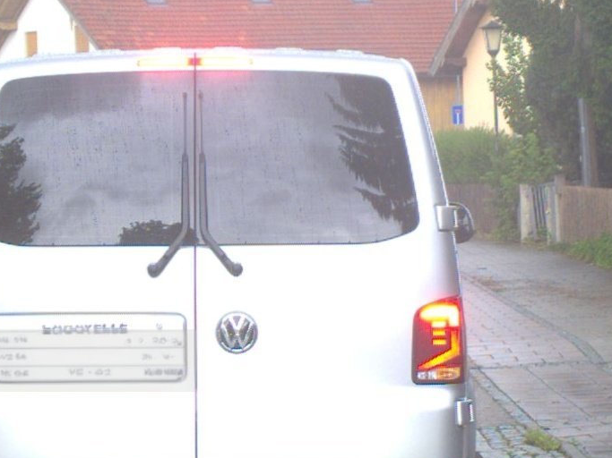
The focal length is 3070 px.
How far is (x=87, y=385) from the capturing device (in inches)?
389

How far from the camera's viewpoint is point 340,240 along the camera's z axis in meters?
9.88

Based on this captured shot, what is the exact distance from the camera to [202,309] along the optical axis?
9.91 metres

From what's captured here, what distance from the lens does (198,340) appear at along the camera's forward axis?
9.73m

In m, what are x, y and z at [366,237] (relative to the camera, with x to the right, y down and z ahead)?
(0.20, 0.03, 9.89)

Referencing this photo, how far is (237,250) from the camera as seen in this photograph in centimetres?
986

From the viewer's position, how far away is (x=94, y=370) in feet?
32.5

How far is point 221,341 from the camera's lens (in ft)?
32.3

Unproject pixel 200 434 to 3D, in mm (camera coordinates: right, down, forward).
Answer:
(-338, 656, 9834)

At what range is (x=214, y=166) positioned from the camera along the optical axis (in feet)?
32.4

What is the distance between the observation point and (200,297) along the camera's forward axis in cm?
984

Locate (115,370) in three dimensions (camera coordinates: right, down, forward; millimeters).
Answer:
(-615, 455, 9895)
